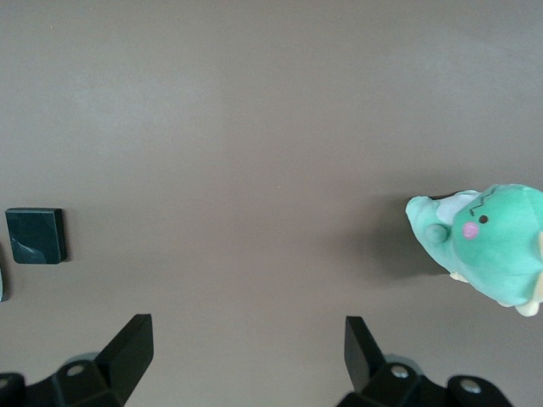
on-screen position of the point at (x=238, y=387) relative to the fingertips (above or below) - below
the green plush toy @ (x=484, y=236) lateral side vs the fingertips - right
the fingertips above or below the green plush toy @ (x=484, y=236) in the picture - below
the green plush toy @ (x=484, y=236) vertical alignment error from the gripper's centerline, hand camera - up 1.0 cm
